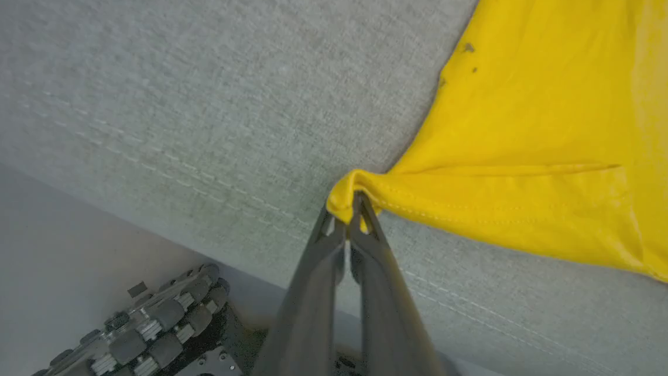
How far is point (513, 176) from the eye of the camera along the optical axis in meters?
0.13

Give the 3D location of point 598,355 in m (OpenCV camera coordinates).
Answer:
(0.173, 0.111, 0.179)

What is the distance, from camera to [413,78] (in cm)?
11.3

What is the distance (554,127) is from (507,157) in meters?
0.03

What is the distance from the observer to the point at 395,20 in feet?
0.35

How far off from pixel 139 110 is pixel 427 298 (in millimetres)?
155

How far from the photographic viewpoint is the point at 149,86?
103 mm

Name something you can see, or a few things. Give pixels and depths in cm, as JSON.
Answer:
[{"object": "garment", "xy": [548, 123], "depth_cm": 12.8}]

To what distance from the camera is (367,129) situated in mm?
115

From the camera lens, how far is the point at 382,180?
0.12 metres

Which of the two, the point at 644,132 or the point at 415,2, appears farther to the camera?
the point at 644,132

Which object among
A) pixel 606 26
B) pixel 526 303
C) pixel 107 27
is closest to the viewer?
pixel 107 27

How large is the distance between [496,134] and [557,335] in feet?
0.45

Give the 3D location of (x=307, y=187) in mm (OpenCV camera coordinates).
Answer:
(-11, -1, 120)

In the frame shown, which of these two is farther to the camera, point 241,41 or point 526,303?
point 526,303

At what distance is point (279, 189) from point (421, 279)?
0.08m

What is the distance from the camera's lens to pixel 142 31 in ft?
0.31

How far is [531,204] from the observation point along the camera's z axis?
13.3 cm
